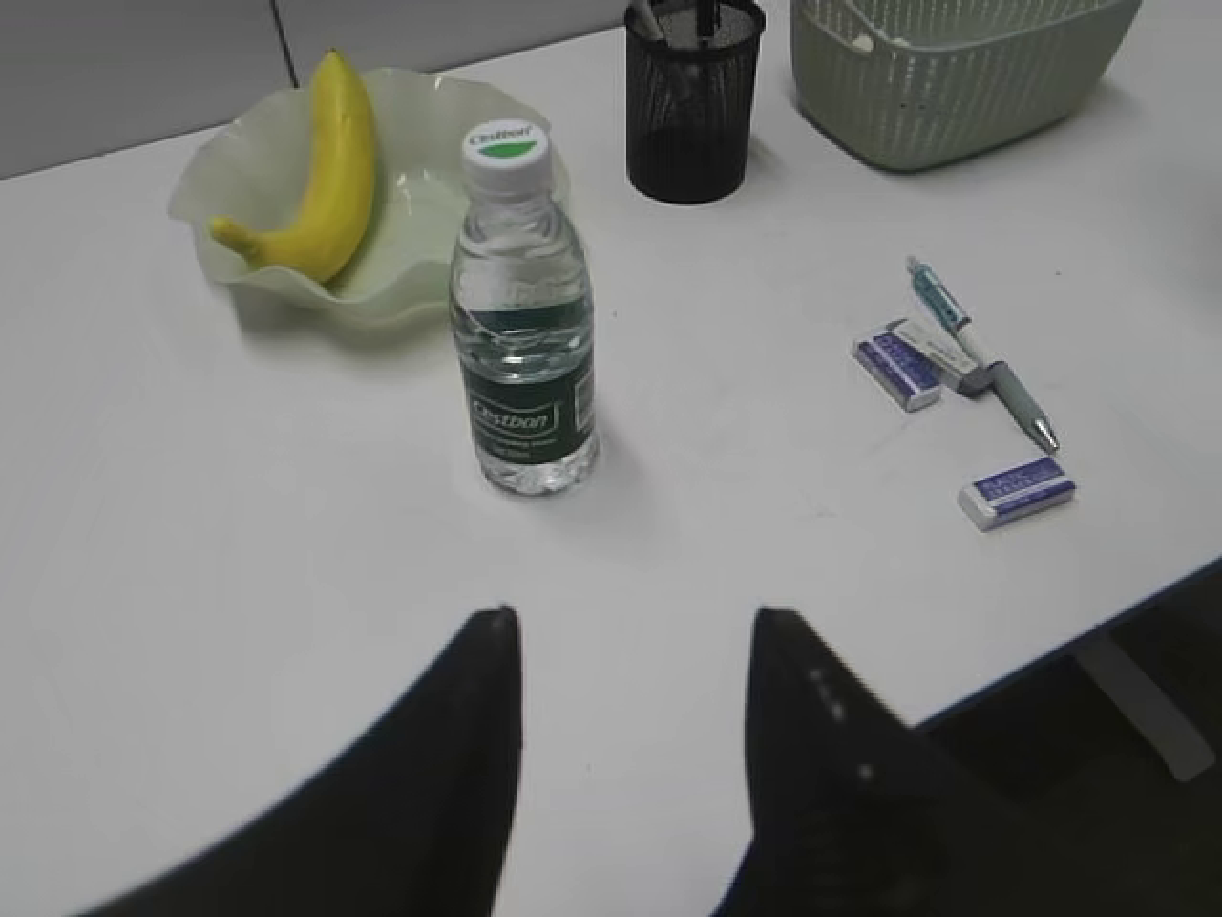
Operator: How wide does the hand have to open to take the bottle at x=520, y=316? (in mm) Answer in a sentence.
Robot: The span of the bottle at x=520, y=316 from edge to edge is 56 millimeters.
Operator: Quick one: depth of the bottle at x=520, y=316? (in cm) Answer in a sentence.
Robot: Seen from the camera, the bottle at x=520, y=316 lies at a depth of 35.8 centimeters.
